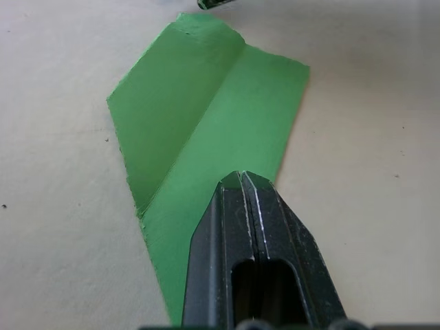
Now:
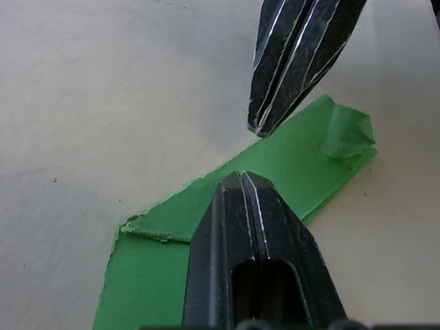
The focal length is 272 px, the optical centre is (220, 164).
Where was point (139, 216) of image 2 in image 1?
moved
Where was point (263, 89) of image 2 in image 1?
moved
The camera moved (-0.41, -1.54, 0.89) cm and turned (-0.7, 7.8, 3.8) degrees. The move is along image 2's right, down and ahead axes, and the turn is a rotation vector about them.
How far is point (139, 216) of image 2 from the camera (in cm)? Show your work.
Same point in image 1: it moved, so can't triangulate
Depth by eye ≈ 9.0 cm
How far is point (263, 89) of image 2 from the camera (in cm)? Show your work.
Same point in image 1: it moved, so can't triangulate
Depth by eye ≈ 8.7 cm
